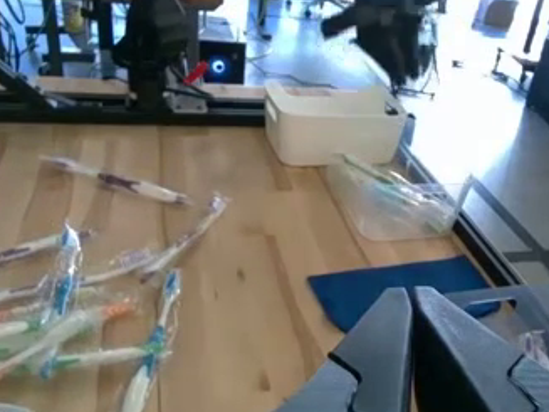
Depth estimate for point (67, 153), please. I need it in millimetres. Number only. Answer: 765
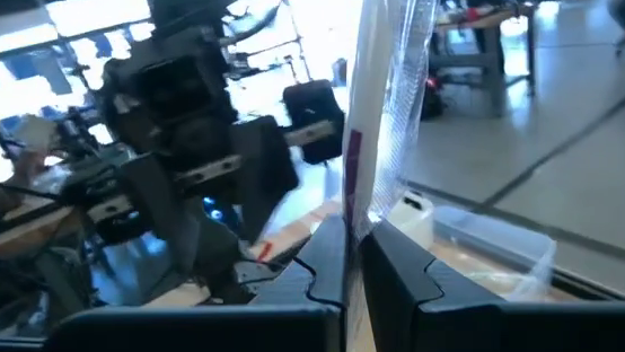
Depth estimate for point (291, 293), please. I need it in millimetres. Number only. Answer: 62
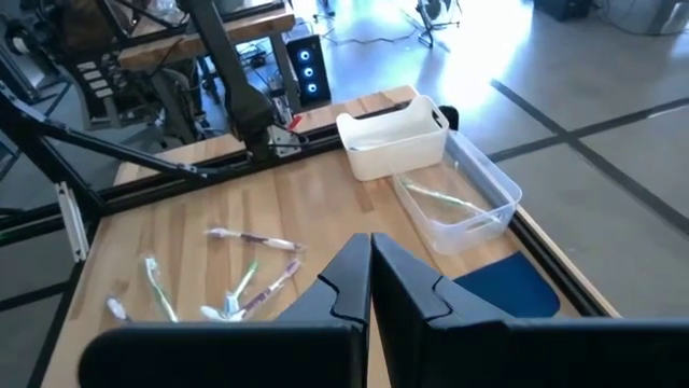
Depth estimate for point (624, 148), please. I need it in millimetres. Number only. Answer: 1778
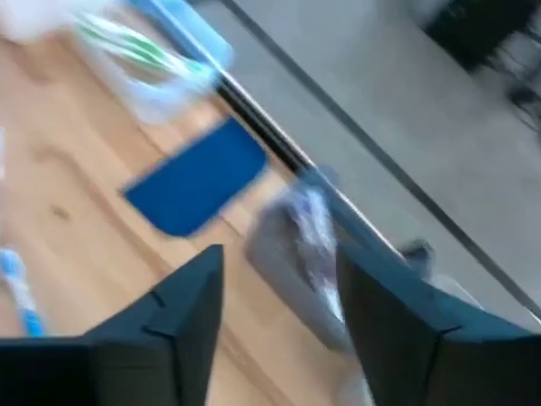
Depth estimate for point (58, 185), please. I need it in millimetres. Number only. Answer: 408
